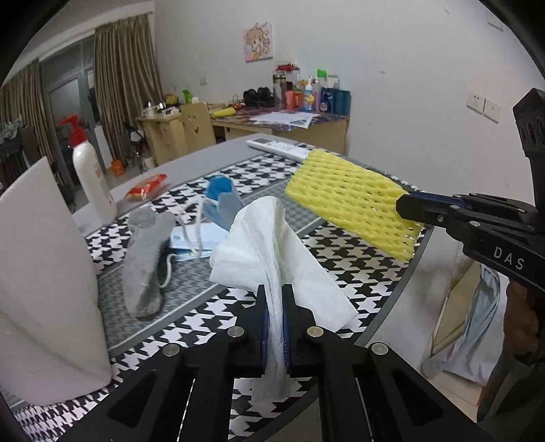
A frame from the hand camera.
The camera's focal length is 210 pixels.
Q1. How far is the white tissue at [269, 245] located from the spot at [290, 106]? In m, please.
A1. 1.145 m

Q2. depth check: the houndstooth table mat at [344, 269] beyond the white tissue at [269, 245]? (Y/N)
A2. Y

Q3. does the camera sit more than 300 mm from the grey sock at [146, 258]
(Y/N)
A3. N

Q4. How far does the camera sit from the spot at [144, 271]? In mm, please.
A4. 173 mm

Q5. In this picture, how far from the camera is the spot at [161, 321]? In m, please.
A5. 0.161 m

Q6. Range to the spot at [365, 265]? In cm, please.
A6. 20.5 cm

